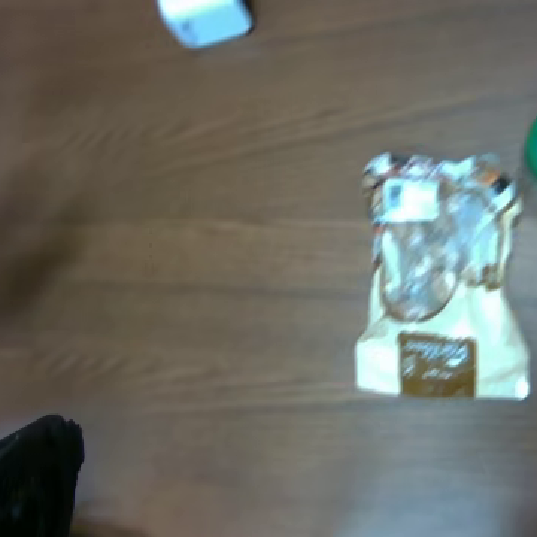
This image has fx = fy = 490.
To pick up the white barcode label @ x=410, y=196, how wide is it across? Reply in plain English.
A gripper closing on the white barcode label @ x=410, y=196 needs an opening of about 50 millimeters.
